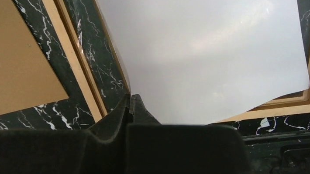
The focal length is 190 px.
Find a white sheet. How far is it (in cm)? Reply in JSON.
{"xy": [200, 44], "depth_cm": 25.0}
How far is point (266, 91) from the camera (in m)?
0.27
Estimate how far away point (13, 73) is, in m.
0.31
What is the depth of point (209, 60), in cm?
25.8
